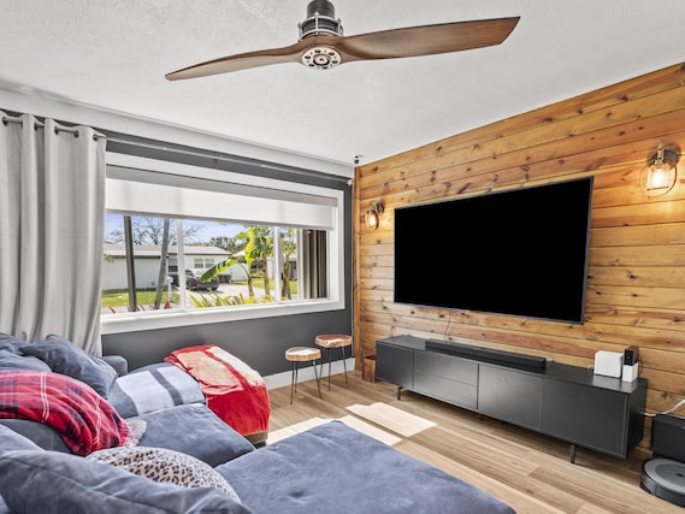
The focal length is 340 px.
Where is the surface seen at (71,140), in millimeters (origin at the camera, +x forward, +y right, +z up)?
(2485, -1991, 857)

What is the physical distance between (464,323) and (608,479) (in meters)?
1.38

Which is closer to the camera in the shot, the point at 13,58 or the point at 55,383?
the point at 55,383

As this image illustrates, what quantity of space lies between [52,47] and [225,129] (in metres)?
1.27

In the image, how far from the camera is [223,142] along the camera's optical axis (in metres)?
3.19

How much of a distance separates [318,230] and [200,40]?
2571mm

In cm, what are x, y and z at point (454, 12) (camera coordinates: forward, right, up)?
(163, 53, 115)

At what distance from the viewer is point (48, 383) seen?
140 cm

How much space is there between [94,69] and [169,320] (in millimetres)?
1917

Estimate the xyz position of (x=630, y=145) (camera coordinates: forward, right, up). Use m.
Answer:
(2.27, 1.86, 0.72)

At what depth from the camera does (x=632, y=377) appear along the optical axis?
2.11m

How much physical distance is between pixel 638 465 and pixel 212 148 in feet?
12.8

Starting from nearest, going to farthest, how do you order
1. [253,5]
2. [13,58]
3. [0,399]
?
[0,399] < [253,5] < [13,58]

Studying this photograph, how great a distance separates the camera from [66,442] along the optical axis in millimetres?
1276

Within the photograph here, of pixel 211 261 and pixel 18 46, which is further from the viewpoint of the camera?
pixel 211 261

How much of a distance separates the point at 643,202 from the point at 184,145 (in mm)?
3447

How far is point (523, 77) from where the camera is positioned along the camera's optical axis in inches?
88.0

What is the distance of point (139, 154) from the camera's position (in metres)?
2.81

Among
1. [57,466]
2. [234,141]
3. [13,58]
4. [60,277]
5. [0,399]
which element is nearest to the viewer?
[57,466]

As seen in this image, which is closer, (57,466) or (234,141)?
(57,466)

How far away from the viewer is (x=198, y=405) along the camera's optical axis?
79.3 inches

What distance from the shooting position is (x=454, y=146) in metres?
3.19

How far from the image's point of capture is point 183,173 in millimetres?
3013
